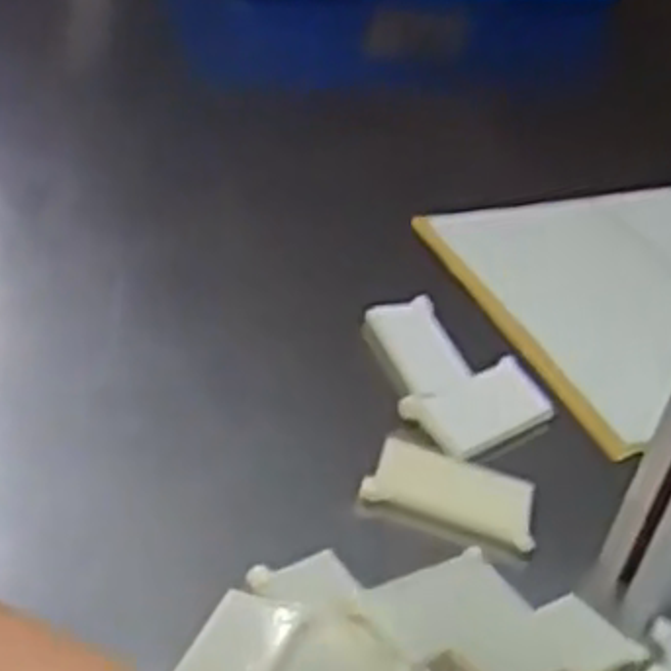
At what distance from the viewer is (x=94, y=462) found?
523 mm

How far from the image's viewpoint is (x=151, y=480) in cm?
51.8

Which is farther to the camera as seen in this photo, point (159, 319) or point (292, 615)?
point (159, 319)

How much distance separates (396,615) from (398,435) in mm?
103

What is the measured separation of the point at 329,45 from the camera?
3.532 feet

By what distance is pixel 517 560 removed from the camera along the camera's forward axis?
0.55 metres

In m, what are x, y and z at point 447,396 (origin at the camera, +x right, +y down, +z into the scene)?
(0.054, 0.029, 0.605)

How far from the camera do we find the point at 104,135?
4.182 feet

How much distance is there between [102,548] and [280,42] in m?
0.70

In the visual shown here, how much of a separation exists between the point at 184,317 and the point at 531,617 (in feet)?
0.75

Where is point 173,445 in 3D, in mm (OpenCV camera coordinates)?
(-74, 49, 533)

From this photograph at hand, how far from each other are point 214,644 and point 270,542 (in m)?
0.05

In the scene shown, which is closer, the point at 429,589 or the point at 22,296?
the point at 429,589

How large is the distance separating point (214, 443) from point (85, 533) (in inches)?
2.90

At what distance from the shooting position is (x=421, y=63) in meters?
1.08

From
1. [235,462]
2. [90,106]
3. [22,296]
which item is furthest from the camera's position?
[90,106]

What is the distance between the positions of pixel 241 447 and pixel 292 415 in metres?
0.04

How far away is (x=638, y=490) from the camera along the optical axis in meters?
0.54

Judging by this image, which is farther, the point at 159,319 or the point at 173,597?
the point at 159,319

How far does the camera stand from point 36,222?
26.28 inches

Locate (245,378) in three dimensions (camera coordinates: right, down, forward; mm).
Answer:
(-45, 21, 581)

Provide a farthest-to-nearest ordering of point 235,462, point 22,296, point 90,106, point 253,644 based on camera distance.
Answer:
point 90,106 > point 22,296 > point 235,462 > point 253,644

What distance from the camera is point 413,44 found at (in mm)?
1064
